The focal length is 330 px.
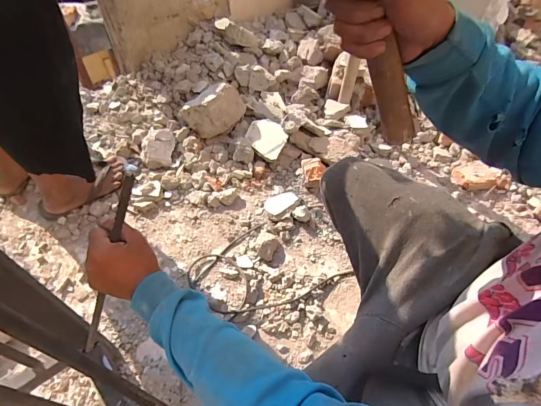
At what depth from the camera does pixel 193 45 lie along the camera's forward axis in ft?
4.115

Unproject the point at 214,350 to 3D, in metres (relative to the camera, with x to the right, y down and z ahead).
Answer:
(-0.061, 0.160, 0.363)

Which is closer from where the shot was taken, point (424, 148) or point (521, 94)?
point (521, 94)

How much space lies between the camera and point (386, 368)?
1.533ft

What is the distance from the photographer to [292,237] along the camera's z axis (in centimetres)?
92.0

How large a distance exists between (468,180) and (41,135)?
3.815ft

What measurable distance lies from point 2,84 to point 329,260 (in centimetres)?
78.9

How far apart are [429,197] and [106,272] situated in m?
0.507

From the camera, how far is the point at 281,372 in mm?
347

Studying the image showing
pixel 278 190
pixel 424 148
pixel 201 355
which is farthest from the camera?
pixel 424 148

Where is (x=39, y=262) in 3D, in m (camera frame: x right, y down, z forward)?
(-0.583, 0.150, 0.861)

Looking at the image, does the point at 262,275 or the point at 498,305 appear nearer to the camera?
the point at 498,305

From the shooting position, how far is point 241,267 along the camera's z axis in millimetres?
856

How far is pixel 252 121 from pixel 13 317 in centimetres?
92.5

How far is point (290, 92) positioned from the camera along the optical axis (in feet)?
4.111

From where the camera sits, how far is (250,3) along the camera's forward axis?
1368 mm

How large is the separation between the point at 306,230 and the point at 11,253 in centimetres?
76.9

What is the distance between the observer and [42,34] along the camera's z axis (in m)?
0.607

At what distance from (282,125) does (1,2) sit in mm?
715

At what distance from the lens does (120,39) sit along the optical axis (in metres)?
1.174

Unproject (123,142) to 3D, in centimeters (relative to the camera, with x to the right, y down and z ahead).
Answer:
(-46.2, -19.1, 106.6)

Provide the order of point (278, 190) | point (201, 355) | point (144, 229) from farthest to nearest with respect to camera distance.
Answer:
point (278, 190), point (144, 229), point (201, 355)

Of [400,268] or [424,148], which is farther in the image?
[424,148]
